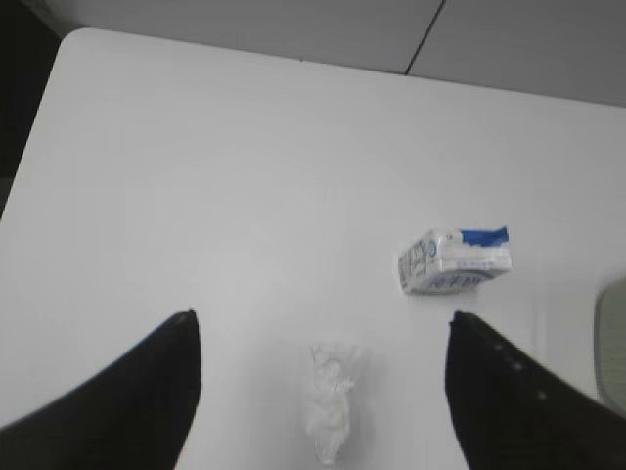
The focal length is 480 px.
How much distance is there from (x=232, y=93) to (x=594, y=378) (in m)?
0.46

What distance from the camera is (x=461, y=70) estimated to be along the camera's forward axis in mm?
535

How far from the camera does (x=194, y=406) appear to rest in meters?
0.12

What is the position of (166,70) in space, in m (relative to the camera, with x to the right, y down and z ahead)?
(-0.159, -0.160, 0.525)

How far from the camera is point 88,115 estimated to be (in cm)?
50.1

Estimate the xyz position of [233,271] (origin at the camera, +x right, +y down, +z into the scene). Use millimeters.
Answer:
(-77, 51, 465)

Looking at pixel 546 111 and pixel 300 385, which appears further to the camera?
pixel 546 111

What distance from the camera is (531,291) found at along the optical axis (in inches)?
19.15

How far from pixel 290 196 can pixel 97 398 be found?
0.42 m

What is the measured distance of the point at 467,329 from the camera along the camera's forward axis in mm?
106

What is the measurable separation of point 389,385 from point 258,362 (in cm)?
12.2

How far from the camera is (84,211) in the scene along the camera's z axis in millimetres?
470

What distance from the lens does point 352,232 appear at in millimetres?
488

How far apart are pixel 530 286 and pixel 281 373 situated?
0.863ft

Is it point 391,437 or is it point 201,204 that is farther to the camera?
point 201,204

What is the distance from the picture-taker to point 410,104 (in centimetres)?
54.1

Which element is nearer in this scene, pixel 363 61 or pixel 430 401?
pixel 430 401

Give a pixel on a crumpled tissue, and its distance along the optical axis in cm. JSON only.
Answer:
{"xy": [333, 411], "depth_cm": 41.7}
